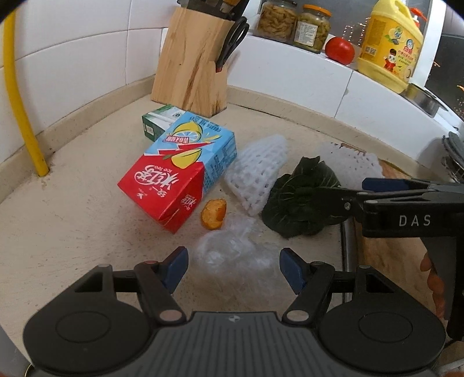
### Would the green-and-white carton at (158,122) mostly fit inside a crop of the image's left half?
yes

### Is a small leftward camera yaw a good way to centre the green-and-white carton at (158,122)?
yes

